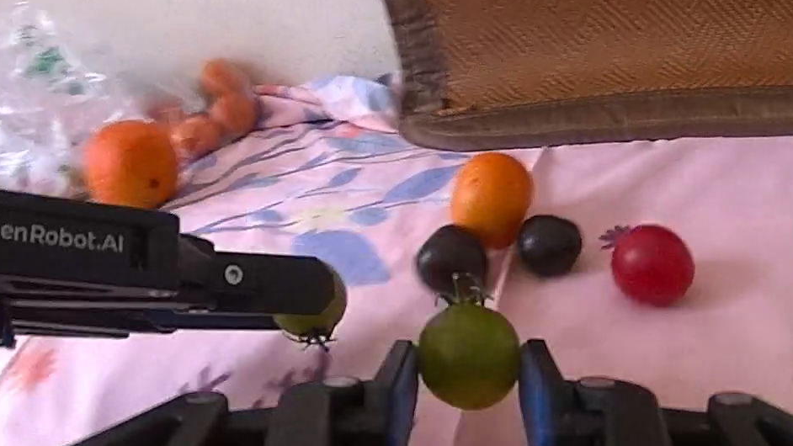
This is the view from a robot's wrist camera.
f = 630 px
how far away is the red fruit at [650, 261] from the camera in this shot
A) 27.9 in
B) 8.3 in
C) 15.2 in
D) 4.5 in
B

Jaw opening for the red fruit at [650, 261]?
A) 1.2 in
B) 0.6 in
A

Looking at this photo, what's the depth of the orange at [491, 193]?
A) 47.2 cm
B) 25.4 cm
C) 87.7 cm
B

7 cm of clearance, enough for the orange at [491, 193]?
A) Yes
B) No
A

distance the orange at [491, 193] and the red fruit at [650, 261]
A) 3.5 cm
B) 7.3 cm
B

